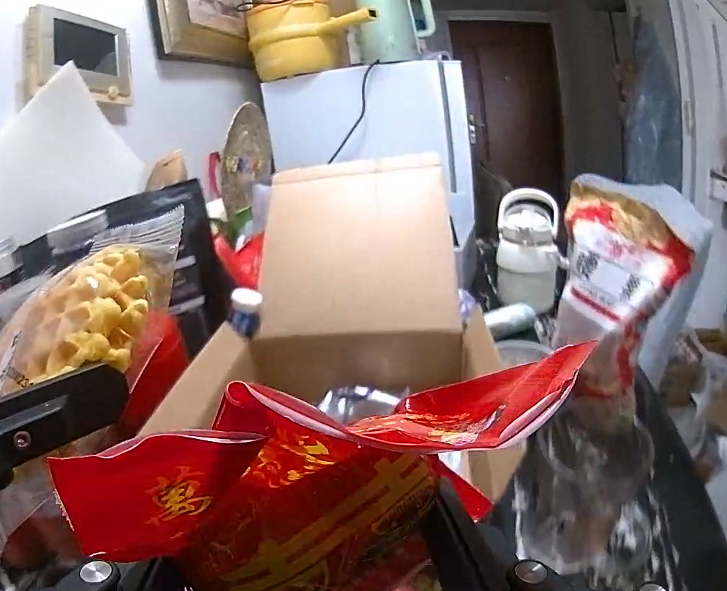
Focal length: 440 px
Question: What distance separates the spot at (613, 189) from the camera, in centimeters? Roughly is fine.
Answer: That's 40 cm.

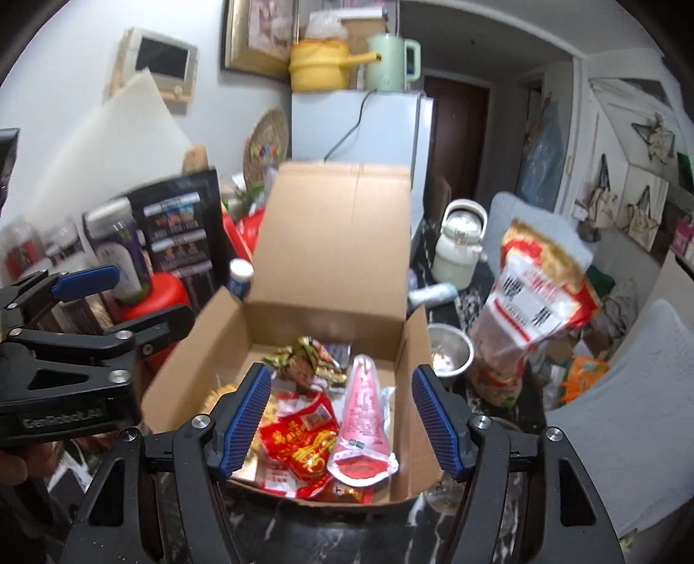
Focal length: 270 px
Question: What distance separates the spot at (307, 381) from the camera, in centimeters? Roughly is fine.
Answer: That's 29 cm.

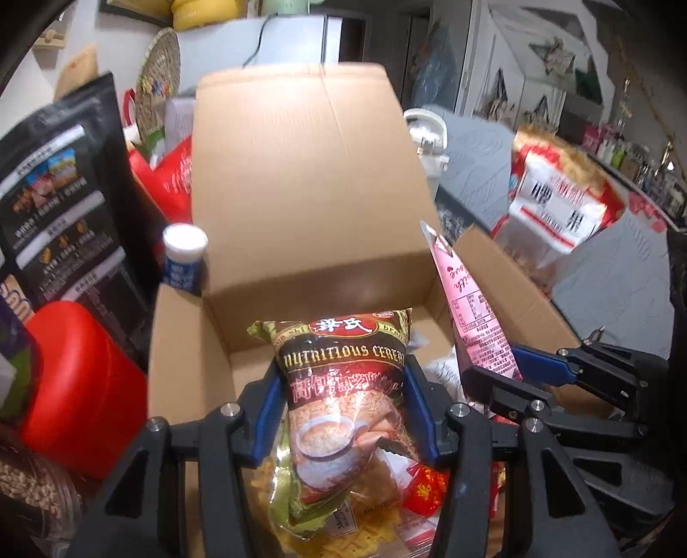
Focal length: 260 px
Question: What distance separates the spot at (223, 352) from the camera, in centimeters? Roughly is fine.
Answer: That's 22 cm.

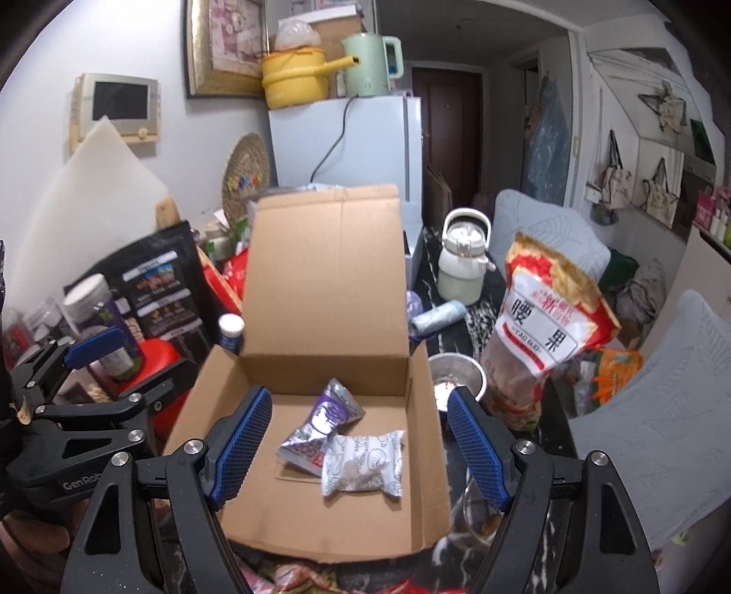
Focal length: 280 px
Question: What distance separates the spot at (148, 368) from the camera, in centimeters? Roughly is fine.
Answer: That's 26 cm.

